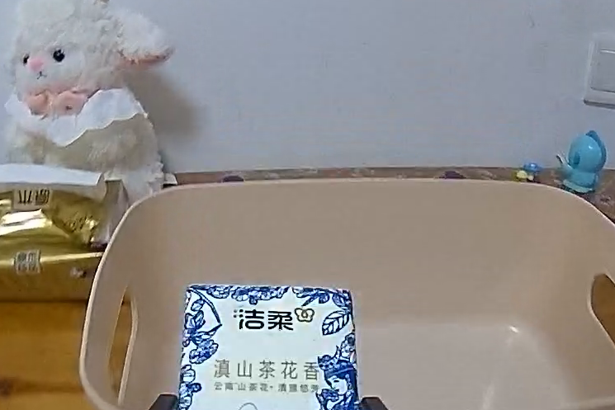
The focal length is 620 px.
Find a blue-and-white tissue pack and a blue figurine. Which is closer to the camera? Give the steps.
Blue-and-white tissue pack: at (267, 370), depth ~ 15.0 cm
Blue figurine: at (584, 165), depth ~ 63.6 cm
Depths: 15.0 < 63.6
Closer: blue-and-white tissue pack
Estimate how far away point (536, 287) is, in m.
0.415
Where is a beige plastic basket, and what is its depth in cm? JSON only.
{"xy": [474, 285], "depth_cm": 42.6}
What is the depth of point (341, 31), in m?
0.615
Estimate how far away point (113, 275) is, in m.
0.318
